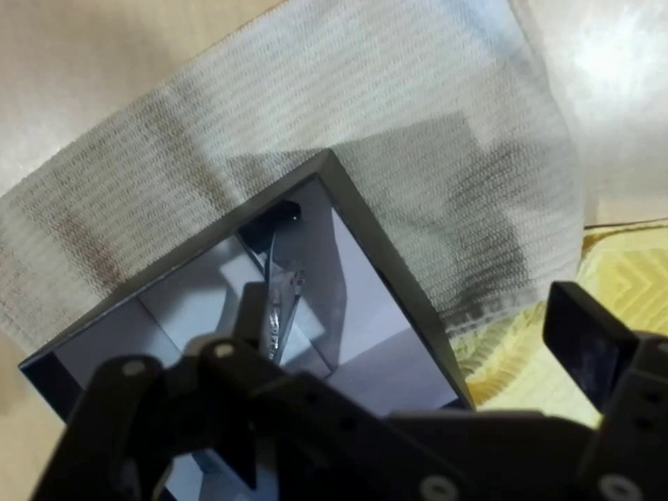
Of point (244, 324) and point (455, 29), which has the smaller depth?
point (244, 324)
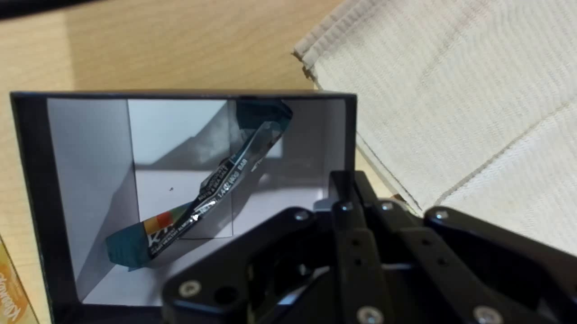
Of point (310, 179) and point (25, 131), which has the smaller depth?
point (25, 131)
